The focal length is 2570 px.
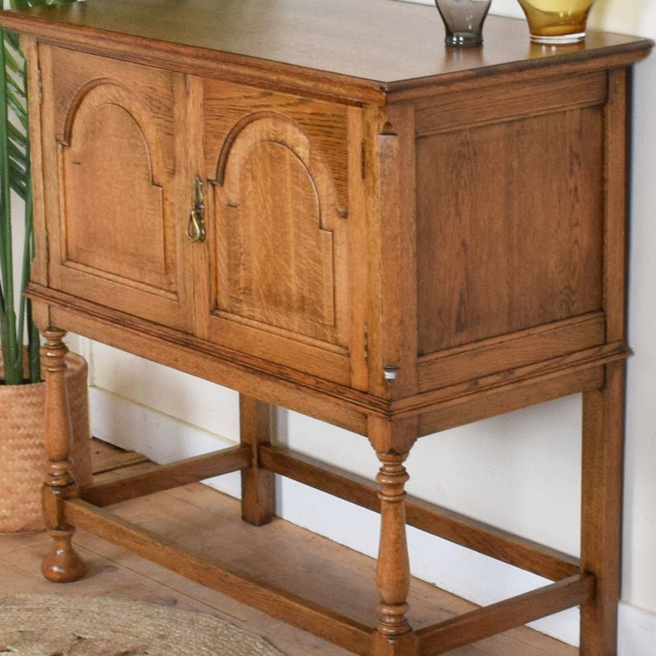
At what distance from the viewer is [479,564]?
5.19 m

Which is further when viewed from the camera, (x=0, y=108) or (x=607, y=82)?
(x=0, y=108)

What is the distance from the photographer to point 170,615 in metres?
5.10

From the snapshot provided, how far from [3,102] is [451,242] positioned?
5.64 feet

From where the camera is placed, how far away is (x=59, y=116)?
16.1ft

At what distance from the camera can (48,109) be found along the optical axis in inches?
195

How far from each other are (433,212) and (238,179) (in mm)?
475

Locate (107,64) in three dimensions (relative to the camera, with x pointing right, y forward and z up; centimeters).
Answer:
(-40, 469, 48)

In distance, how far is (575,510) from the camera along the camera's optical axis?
4847 millimetres

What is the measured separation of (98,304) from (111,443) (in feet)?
6.19

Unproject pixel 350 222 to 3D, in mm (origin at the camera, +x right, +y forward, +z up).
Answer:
(35, 3985, 164)

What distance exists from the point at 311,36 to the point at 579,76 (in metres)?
0.51

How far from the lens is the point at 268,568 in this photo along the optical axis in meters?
5.51

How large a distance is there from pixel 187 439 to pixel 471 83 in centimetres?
265

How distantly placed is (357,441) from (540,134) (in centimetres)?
157

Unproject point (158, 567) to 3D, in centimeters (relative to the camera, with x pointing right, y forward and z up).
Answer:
(-36, 553, -52)

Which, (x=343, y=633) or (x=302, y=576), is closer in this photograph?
(x=343, y=633)

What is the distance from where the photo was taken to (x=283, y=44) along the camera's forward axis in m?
4.29

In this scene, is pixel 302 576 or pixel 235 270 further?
pixel 302 576

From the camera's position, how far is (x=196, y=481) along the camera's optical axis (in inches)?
229

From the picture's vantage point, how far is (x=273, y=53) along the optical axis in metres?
4.14
